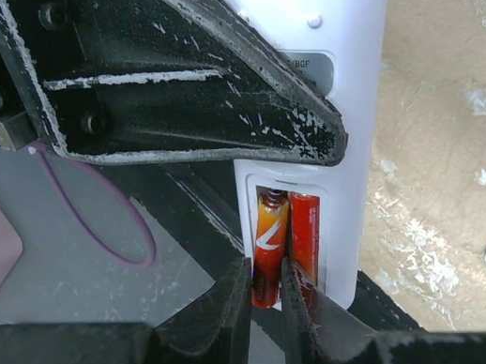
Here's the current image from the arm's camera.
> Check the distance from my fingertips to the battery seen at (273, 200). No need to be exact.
1 inch
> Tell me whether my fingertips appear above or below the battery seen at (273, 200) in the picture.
below
